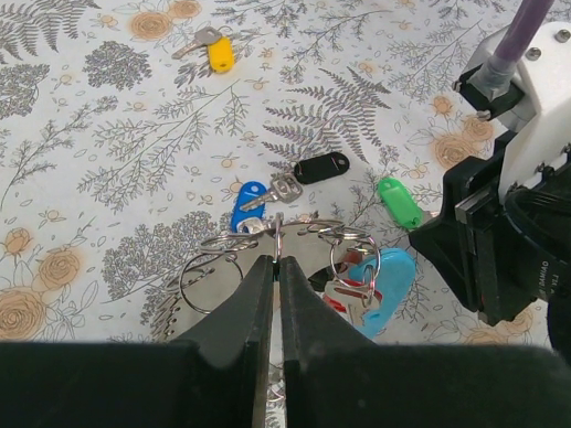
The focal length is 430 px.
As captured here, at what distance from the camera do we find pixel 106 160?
34.0 cm

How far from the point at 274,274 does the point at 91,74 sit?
1.074ft

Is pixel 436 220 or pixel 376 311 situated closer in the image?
pixel 376 311

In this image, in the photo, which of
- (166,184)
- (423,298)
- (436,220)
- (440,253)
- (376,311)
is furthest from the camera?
(166,184)

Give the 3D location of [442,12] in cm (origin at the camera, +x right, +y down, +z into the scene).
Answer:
(16.9, -21.8, 45.9)

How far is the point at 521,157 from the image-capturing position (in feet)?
0.627

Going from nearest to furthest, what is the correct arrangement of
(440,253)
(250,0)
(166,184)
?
(440,253), (166,184), (250,0)

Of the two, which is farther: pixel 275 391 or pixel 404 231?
pixel 404 231

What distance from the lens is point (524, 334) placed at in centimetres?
30.8

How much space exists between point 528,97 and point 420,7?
33.6cm

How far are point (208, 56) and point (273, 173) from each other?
13.8 centimetres

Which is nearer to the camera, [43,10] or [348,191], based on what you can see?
[348,191]

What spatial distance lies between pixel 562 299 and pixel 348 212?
21.4 centimetres

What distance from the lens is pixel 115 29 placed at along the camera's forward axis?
0.405 metres

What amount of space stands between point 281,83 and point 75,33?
0.653ft

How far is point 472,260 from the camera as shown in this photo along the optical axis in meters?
0.234

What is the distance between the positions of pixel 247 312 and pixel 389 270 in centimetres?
10.2

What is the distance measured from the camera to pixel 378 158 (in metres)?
0.366

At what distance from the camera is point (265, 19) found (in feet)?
1.407

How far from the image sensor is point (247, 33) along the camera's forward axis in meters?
0.418

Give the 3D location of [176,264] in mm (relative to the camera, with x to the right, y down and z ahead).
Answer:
(-78, 36, 308)

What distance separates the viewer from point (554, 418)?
3.1cm

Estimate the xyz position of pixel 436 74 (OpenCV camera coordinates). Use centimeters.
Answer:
(14.8, -13.6, 41.6)
